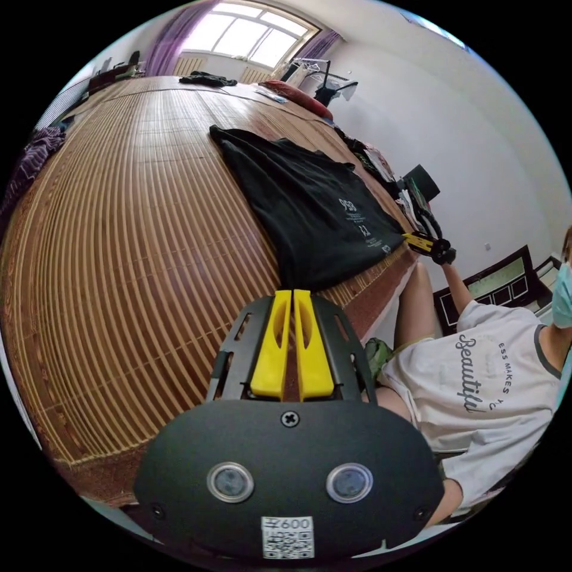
<question>Please report the distance between the lens and the point at 413,227. (in m)</question>
<answer>From the viewpoint of this photo, the point at 413,227 is 1.103 metres away.</answer>
